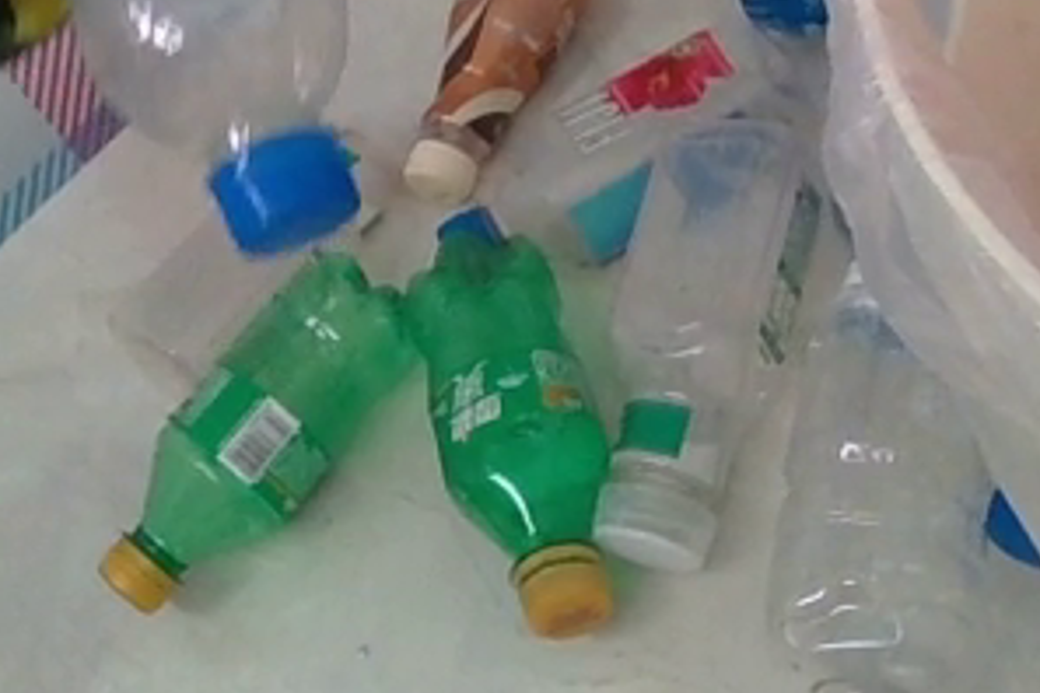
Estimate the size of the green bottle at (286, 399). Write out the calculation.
Actual size ~ 15.7 cm
Endpoints: (127, 595), (379, 287)
Size in pixels = sqrt((379 - 127)**2 + (595 - 287)**2) = 398 px
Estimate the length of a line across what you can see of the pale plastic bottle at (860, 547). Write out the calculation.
Actual size ~ 5.9 cm
Endpoints: (777, 535), (974, 565)
Size in pixels = sqrt((974 - 777)**2 + (565 - 535)**2) = 199 px
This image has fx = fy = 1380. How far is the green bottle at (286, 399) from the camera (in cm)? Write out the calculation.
Depth = focal length * actual size / size in pixels = 1380 * 15.7 / 398 = 54.4 cm
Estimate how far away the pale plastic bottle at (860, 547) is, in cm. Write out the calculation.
Depth = focal length * actual size / size in pixels = 1380 * 5.9 / 199 = 40.9 cm
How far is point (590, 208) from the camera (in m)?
0.57
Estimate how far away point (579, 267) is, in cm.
59.1
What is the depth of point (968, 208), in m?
0.17
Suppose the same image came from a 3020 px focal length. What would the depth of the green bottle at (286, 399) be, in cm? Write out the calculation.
Depth = focal length * actual size / size in pixels = 3020 * 15.7 / 398 = 119.1 cm
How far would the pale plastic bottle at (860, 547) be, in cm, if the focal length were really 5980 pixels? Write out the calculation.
Depth = focal length * actual size / size in pixels = 5980 * 5.9 / 199 = 177.3 cm
